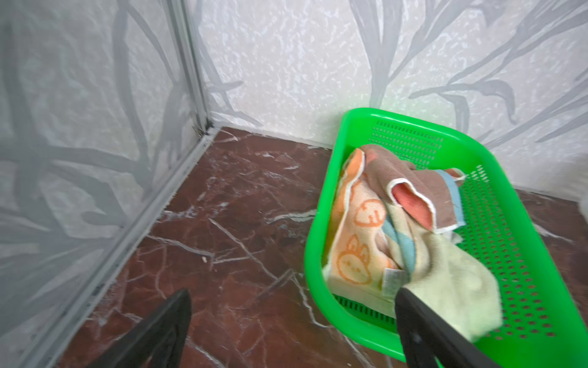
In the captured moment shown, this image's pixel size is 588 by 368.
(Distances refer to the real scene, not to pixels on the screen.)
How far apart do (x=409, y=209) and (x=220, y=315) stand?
0.275 meters

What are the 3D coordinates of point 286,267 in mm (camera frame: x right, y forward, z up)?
(-9, 295, -113)

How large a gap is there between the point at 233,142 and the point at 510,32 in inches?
19.93

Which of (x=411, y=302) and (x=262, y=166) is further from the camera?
(x=262, y=166)

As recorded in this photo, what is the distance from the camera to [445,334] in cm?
6.6

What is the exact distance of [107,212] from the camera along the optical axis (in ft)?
1.082

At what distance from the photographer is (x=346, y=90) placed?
1.395ft

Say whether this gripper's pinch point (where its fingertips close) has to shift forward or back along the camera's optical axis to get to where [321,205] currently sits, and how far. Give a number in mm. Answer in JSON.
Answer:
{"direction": "forward", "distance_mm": 155}

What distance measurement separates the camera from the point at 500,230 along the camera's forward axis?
290mm

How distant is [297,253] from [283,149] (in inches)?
8.73

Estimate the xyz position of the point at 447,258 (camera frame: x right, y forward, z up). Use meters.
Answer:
(0.192, 0.256, -0.087)

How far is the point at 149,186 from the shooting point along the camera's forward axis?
16.08 inches

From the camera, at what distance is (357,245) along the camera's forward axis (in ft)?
0.881

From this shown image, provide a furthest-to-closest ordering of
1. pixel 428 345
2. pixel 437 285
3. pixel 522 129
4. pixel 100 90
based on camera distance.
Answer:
pixel 522 129 > pixel 100 90 > pixel 437 285 > pixel 428 345

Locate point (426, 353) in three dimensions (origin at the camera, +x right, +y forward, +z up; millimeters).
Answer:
(50, 78, -60)

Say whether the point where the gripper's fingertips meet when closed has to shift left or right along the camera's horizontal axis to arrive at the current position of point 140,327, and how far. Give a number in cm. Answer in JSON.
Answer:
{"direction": "left", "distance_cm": 5.2}

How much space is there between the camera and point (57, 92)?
241 mm

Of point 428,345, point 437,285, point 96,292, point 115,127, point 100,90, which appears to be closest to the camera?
point 428,345

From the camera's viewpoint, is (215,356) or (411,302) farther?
(215,356)

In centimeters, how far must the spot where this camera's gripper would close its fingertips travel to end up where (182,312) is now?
4.7

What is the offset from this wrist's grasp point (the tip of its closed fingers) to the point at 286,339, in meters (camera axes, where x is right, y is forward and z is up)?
(-0.007, 0.150, -0.121)

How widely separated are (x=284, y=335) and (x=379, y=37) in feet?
1.470

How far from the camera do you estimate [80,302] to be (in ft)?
0.855

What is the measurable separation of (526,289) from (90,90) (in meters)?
0.587

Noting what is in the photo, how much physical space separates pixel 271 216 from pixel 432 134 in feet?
1.134

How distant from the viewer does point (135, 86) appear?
1.102ft

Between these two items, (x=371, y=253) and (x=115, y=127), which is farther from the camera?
(x=115, y=127)
